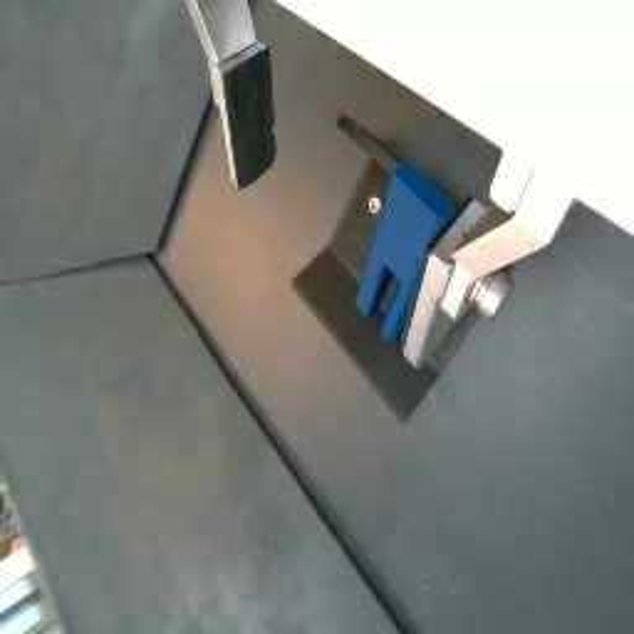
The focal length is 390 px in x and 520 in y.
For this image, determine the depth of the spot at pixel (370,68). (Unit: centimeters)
30.1 centimeters
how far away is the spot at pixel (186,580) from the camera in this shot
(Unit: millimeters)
331 millimeters
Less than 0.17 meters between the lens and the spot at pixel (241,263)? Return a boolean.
false
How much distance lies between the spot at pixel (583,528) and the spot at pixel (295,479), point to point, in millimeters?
225 millimeters
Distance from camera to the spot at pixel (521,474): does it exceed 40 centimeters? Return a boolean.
false
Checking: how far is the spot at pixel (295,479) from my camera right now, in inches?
14.4 inches
